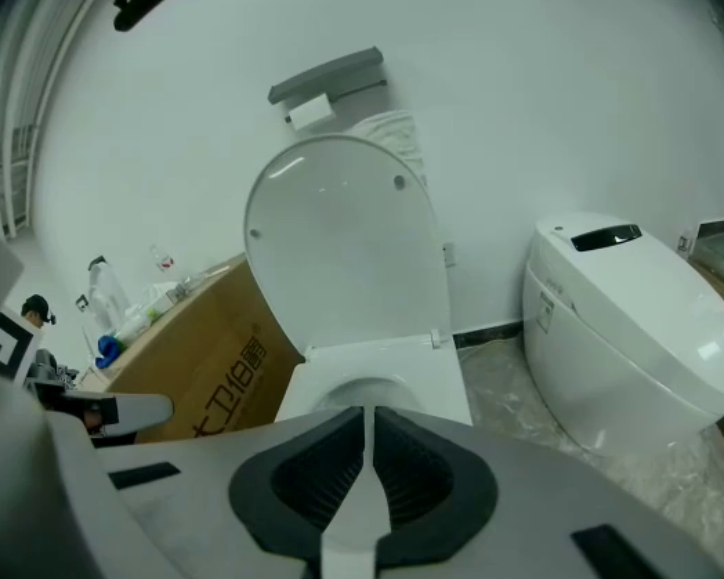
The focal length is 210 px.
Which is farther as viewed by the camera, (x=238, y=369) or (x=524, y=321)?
(x=524, y=321)

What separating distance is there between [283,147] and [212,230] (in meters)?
0.42

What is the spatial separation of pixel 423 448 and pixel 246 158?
774 mm

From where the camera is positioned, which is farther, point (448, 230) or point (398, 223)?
point (448, 230)

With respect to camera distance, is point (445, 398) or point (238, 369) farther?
point (238, 369)

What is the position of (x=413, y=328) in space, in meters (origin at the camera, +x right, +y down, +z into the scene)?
(0.103, 0.076, 0.401)

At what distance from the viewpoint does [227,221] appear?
666mm

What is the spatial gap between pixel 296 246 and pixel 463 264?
54.1 cm

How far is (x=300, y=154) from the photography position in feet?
0.99

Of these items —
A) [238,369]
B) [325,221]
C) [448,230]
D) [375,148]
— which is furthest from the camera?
[448,230]

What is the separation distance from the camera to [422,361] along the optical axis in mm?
364

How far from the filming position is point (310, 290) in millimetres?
403

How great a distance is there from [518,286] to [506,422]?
47.7cm

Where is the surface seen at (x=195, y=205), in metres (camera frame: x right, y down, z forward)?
(-0.617, -0.322, 0.639)

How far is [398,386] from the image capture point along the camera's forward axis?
1.167 feet

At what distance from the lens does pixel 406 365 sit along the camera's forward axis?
370 millimetres

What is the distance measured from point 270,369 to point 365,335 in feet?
1.23

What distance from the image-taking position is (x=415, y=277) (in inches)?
13.86

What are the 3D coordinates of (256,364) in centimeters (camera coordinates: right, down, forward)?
(-31.2, 21.6, 55.4)

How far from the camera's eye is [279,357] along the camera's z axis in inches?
25.92

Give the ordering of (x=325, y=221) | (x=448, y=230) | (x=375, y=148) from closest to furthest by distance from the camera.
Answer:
(x=375, y=148) → (x=325, y=221) → (x=448, y=230)

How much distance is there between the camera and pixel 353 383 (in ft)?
1.32

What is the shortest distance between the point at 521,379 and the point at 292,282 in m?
0.83
